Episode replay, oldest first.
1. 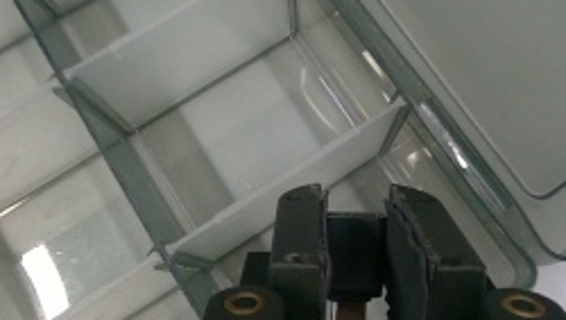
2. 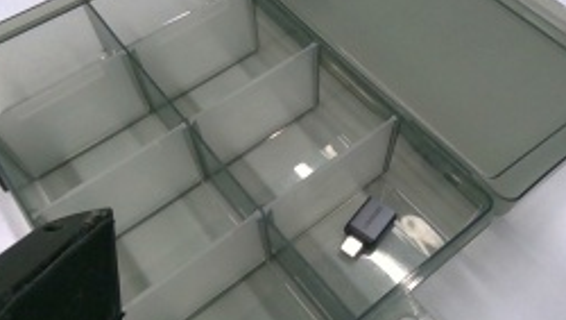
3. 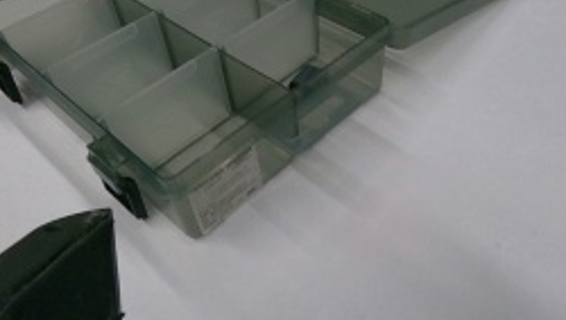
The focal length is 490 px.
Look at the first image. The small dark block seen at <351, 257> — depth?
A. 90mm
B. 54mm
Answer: A.
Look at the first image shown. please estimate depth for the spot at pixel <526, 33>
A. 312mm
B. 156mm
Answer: B.
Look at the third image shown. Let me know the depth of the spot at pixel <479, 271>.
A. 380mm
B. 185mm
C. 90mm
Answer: B.
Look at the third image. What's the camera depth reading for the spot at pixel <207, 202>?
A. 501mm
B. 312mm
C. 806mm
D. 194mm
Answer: D.
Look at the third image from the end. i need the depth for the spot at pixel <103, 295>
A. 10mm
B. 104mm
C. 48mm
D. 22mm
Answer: B.
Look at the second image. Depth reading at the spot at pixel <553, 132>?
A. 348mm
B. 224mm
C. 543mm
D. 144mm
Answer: B.
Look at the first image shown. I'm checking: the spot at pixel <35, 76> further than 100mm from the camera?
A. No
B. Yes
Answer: B.
